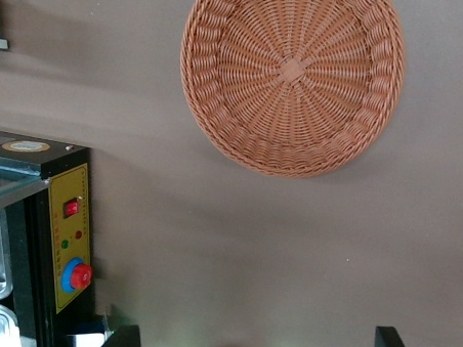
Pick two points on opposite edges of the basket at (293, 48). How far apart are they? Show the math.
Real size ≈ 29.2 cm
Edges: (181, 65), (404, 65)
Apparent size = 404 − 181 = 223 px
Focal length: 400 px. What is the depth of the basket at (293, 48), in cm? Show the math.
Depth = focal length × real size ÷ apparent size = 400 × 29.2 ÷ 223 = 52.4 cm
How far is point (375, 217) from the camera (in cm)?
63.4
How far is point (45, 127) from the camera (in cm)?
64.6
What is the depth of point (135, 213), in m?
0.680
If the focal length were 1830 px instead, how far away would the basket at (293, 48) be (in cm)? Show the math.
Depth = focal length × real size ÷ apparent size = 1830 × 29.2 ÷ 223 = 239.6 cm
